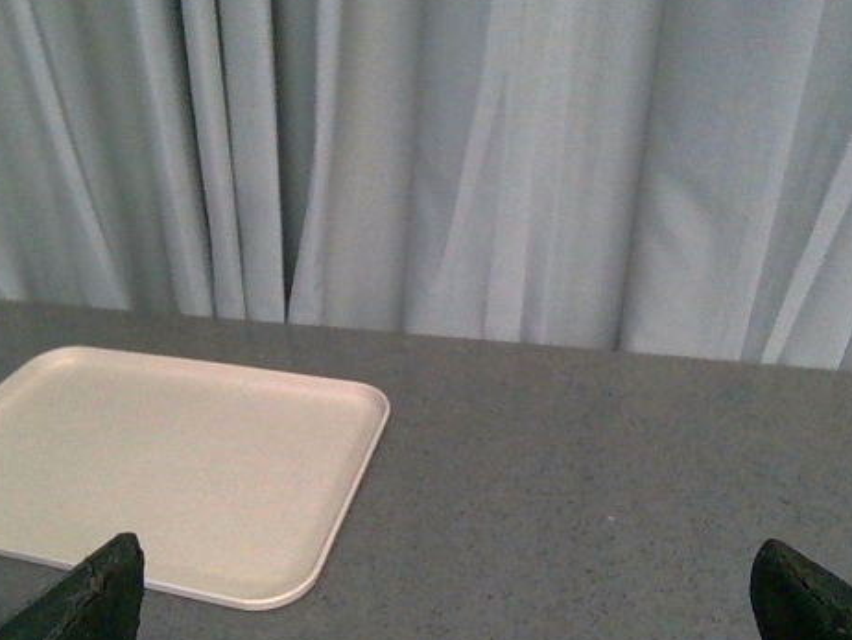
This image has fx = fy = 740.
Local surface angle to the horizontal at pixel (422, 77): 88 degrees
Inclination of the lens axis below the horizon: 26 degrees
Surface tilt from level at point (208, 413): 1 degree
